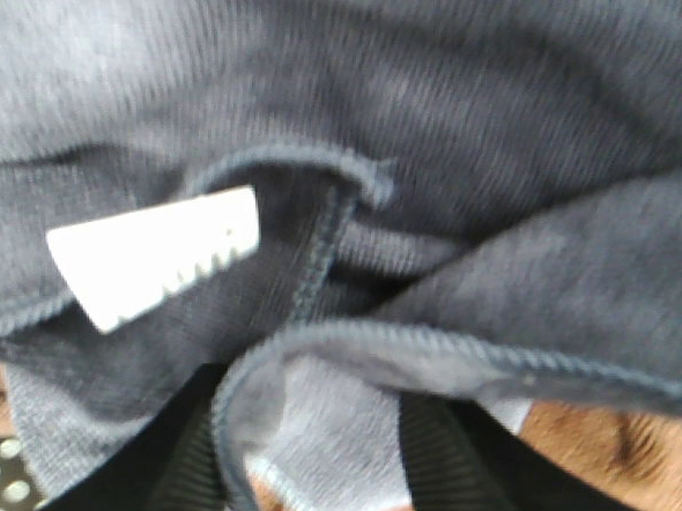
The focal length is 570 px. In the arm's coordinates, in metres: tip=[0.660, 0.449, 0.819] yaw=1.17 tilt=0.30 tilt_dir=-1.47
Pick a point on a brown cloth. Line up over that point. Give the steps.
Brown cloth: at (627, 453)
Where the gripper would land: (309, 402)
Error right in the picture ≈ 0.068 m
Error up in the picture ≈ -0.011 m
Picture right, in the arm's axes = (cos(yaw), sin(yaw)) = (cos(1.17), sin(1.17)) = (0.390, 0.921)
Picture up, in the arm's axes = (-sin(yaw), cos(yaw)) = (-0.921, 0.390)
Move = error right · picture right + error up · picture up = 0.068 · (0.390, 0.921) + (-0.011) · (-0.921, 0.390) = (0.037, 0.058) m
Goal = tip + move = (0.660, 0.449) + (0.037, 0.058) = (0.697, 0.507) m
Distance to move = √(0.037² + 0.058²) = 0.069 m
Lined up already (within 0.02 m)? 0.069 ≥ 0.02, so no
